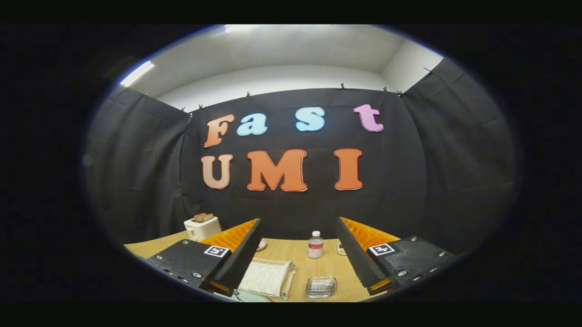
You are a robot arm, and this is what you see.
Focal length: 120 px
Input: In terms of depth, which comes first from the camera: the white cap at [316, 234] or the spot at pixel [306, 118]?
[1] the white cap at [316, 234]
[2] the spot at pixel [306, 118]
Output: 1
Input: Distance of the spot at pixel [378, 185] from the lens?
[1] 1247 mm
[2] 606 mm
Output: 2
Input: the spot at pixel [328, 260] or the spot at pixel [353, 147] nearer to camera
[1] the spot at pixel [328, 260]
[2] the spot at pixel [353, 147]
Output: 1
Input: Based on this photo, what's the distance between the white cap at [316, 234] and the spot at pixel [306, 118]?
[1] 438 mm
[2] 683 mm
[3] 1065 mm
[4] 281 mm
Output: 2
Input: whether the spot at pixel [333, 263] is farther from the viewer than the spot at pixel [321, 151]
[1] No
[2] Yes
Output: 1
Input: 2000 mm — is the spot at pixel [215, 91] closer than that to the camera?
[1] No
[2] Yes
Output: 2
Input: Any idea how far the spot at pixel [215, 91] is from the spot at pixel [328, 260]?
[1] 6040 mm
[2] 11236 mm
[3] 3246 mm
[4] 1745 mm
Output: 4
